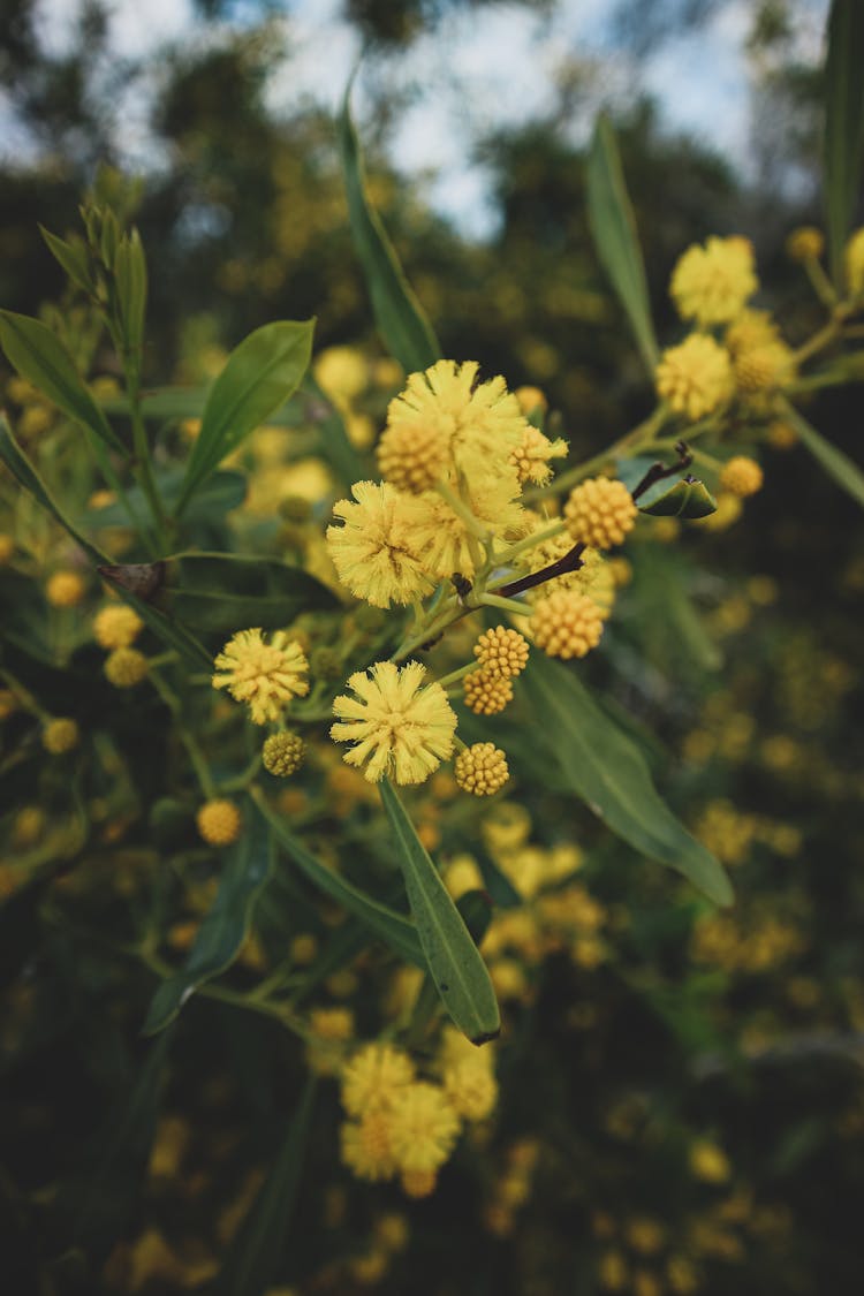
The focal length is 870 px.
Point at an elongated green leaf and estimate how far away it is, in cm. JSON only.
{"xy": [384, 265], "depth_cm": 12.5}
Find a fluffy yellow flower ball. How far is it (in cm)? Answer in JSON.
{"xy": [695, 376], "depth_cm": 12.1}
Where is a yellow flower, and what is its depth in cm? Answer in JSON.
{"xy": [449, 425], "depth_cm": 8.0}
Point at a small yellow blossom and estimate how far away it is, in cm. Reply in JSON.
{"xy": [395, 722], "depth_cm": 9.0}
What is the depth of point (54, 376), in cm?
9.7
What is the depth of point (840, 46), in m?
0.119
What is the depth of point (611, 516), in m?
0.075
